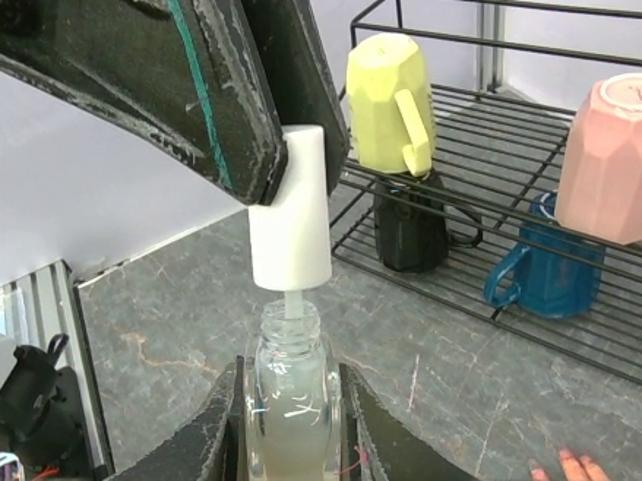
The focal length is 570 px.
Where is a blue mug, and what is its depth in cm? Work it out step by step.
Pixel: (553, 285)
Edges: (499, 261), (598, 281)
Apparent span = √((598 − 499)² + (281 − 261)²) = 101 px
Physical span ≈ 9.9 cm
Depth = focal length × physical span ÷ apparent span = 570 × 9.9 ÷ 101 = 55.9 cm
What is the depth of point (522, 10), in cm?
80.3
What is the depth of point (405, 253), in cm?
63.4
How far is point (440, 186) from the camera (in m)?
0.578
